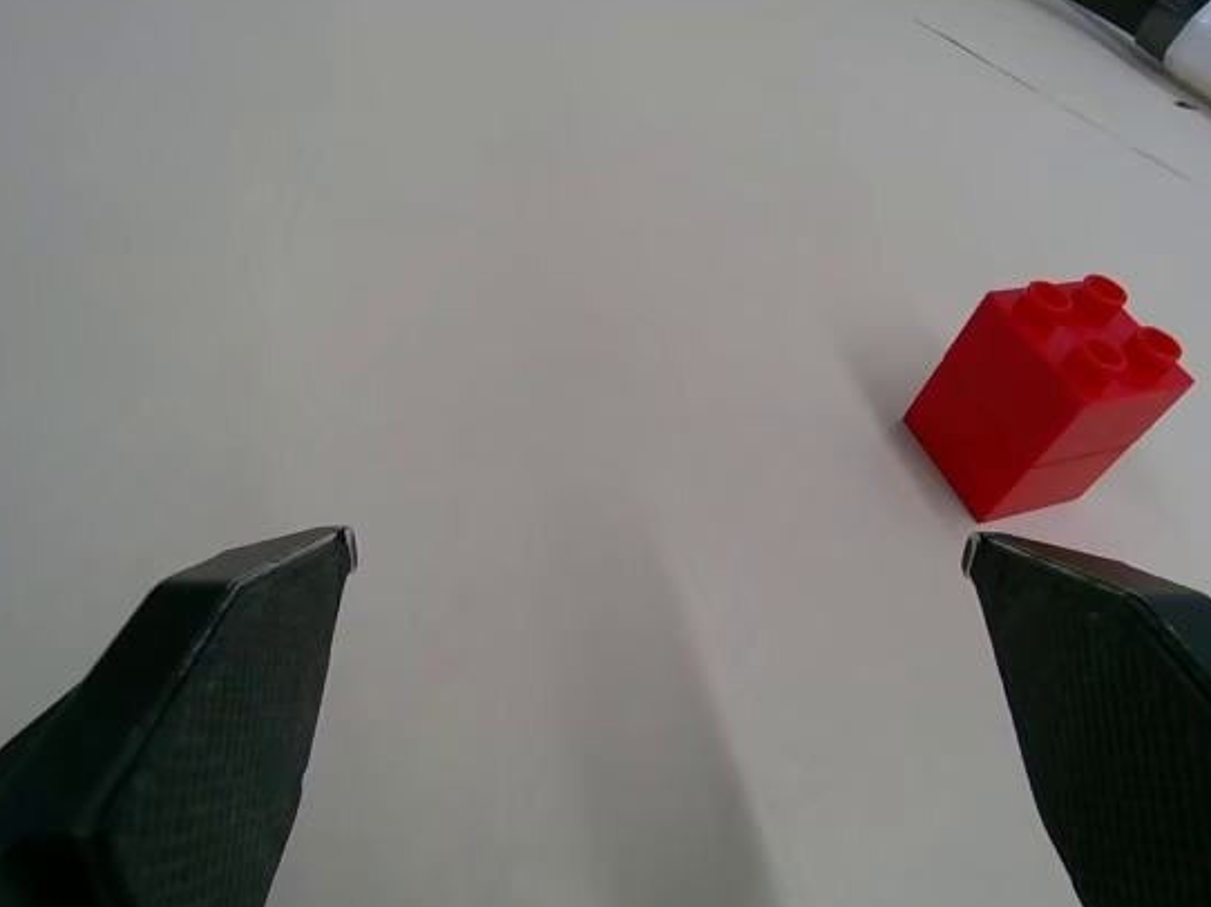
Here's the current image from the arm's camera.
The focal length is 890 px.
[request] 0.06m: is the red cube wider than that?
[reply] No.
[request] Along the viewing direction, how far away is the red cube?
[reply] ~0.166m.
